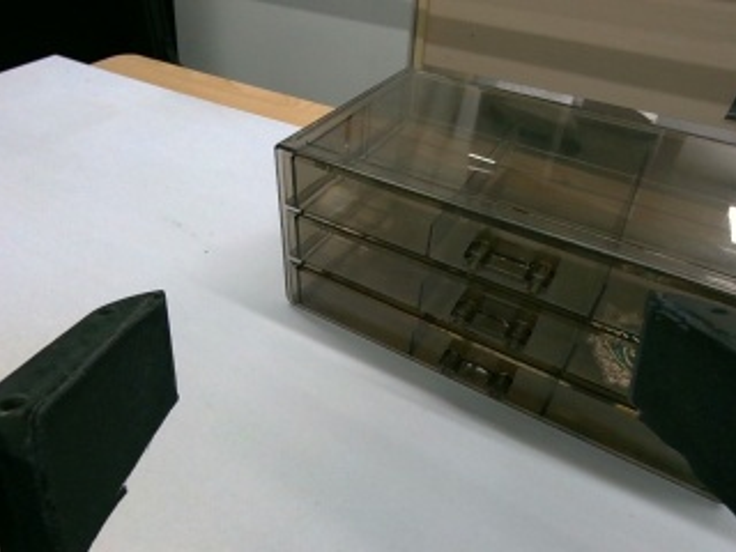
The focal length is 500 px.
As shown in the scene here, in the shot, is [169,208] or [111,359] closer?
[111,359]

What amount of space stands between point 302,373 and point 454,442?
83 millimetres

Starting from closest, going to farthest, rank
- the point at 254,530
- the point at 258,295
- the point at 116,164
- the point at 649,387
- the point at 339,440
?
the point at 649,387 → the point at 254,530 → the point at 339,440 → the point at 258,295 → the point at 116,164

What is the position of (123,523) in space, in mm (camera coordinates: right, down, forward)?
(-100, 101, 200)

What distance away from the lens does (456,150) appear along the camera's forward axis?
0.850 feet

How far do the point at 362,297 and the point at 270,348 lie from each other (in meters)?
0.058

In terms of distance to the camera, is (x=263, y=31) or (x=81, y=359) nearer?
(x=81, y=359)

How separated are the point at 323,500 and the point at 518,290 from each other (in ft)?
0.394

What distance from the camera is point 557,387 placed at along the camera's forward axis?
0.226 m

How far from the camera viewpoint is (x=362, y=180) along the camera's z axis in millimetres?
215

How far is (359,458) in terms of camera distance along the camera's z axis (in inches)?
8.86

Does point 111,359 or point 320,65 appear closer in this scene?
point 111,359

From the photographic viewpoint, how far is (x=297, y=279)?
279mm

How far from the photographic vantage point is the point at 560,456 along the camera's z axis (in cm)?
22.9

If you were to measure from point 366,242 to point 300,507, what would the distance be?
11.9 cm

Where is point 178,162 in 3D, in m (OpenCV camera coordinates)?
(-0.158, -0.095, 0.413)

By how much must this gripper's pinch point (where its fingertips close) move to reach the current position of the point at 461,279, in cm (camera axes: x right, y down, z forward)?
(3.4, -0.5, 10.7)

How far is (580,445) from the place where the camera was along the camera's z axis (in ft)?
0.768

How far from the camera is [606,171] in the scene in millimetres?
240

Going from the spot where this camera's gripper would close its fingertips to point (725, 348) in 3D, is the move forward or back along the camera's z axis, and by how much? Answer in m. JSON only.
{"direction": "back", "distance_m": 0.038}

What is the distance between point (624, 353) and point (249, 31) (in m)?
1.686

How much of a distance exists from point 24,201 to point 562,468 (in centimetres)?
39.7

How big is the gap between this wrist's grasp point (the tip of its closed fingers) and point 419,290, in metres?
0.124

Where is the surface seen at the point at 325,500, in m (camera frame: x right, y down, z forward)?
(-0.018, 0.095, 0.211)

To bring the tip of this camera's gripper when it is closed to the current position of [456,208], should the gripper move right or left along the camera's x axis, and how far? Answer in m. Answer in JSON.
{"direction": "right", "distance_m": 0.029}

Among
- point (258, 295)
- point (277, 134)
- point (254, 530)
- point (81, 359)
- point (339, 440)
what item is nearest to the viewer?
point (81, 359)

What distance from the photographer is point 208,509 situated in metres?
0.206
